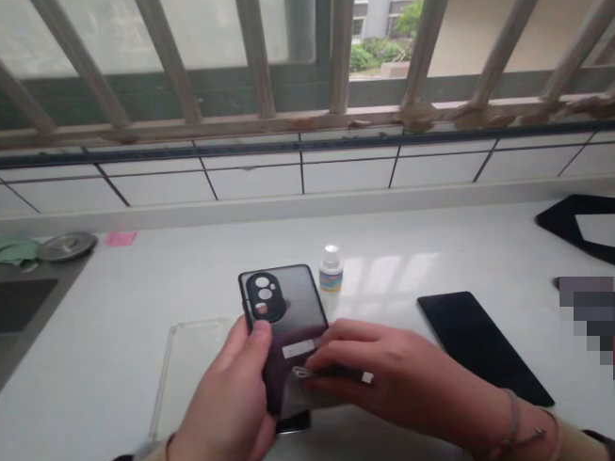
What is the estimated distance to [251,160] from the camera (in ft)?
1.488

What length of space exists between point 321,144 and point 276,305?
30.8 centimetres

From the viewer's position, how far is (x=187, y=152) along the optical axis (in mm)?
432

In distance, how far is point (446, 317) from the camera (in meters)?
0.369

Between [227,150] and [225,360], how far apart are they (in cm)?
35.3

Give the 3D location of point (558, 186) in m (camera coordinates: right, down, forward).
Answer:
(0.431, -0.101, 0.533)

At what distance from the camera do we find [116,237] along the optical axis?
0.512 meters

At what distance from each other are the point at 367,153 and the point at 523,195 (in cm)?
29.8

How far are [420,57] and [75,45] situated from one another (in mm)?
397

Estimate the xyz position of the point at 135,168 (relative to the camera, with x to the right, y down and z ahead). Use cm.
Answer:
(-25.7, -12.4, 44.5)

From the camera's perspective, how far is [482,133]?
1.486 feet

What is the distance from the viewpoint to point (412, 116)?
42.3 cm

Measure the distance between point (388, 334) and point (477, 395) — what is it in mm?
78

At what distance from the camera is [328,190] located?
51.6 cm

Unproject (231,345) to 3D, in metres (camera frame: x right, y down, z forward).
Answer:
(-0.068, 0.137, 0.266)

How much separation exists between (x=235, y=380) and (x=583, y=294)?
16.98 inches

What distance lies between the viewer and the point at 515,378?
310 millimetres

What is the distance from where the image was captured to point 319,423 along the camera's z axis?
0.954 ft
